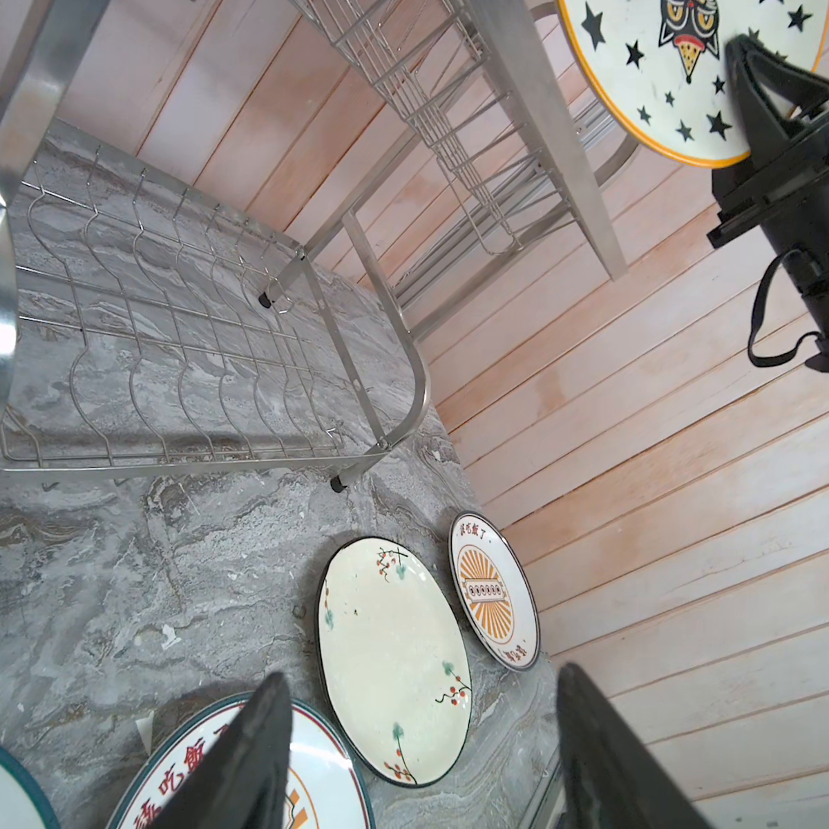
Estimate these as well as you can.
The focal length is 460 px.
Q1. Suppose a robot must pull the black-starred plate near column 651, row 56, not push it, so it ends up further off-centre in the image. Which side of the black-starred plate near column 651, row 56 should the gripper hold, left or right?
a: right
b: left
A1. a: right

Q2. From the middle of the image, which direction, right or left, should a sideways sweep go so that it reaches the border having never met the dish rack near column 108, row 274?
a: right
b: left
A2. a: right

